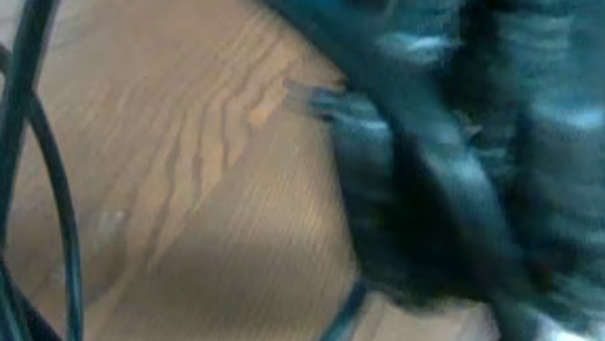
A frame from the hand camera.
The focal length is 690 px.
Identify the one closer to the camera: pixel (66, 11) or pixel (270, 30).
pixel (66, 11)
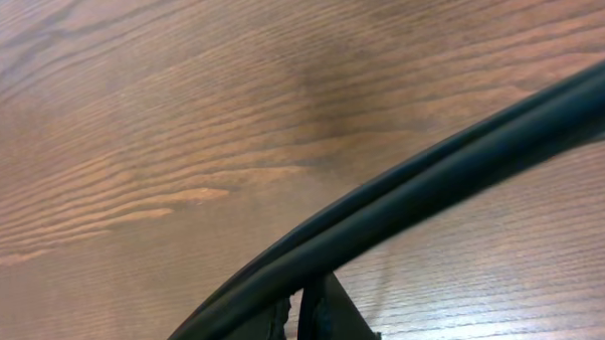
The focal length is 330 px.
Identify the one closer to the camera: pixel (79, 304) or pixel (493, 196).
pixel (493, 196)
